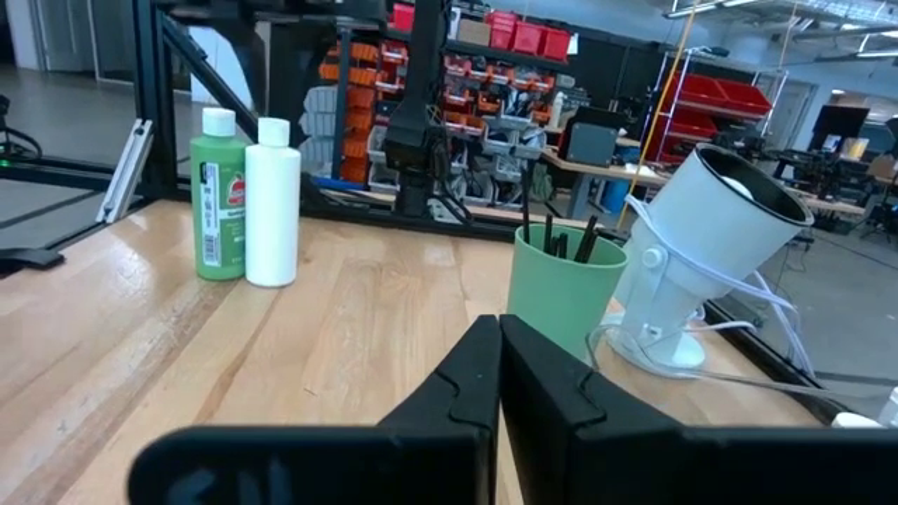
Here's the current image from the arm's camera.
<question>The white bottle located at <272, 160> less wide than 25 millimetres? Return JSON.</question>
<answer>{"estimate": false}</answer>
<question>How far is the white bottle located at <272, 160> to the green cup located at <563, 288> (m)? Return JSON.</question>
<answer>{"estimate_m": 0.279}</answer>
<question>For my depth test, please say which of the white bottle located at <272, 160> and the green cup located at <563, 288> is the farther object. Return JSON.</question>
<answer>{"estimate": "white bottle"}</answer>
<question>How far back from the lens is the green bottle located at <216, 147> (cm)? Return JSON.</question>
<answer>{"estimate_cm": 39.5}</answer>
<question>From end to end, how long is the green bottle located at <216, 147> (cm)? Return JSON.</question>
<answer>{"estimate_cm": 16.1}</answer>
